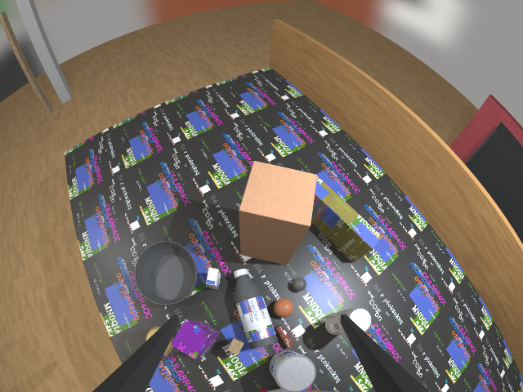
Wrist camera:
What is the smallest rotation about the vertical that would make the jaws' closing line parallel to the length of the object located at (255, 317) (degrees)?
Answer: Around 72 degrees
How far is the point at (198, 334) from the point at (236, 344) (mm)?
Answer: Around 123 mm
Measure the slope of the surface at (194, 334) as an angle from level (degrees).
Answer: Around 0 degrees
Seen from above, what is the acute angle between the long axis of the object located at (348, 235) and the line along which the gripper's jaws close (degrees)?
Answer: Around 48 degrees
